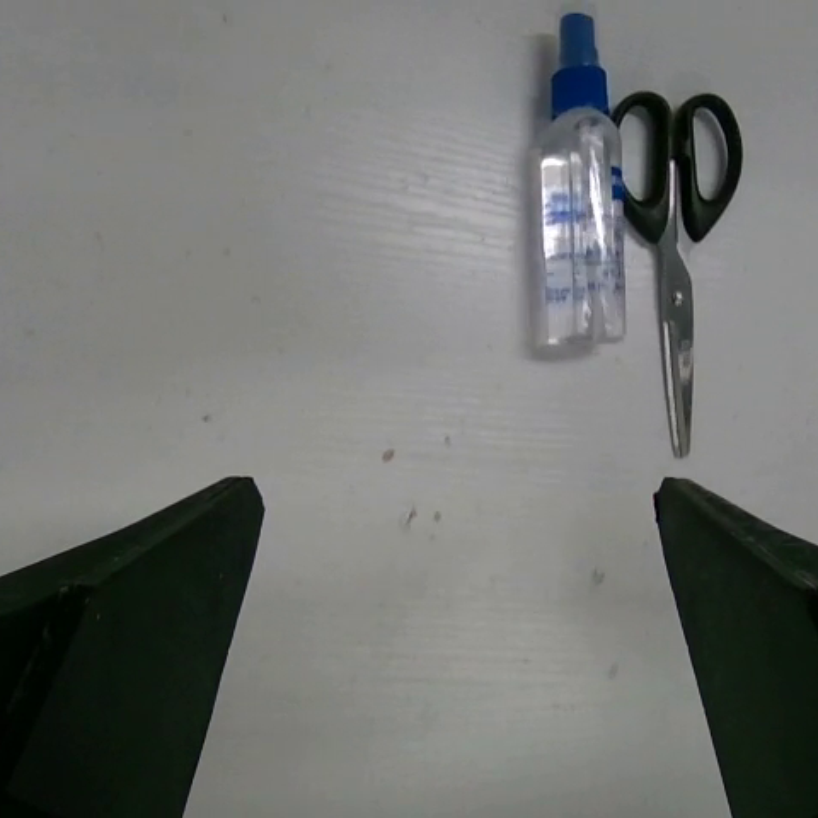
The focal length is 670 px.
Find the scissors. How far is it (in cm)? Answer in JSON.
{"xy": [673, 191], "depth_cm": 28.6}
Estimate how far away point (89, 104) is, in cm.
23.3
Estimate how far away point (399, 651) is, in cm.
27.5
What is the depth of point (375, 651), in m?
0.273
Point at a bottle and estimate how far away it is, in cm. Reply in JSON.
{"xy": [578, 149], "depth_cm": 25.6}
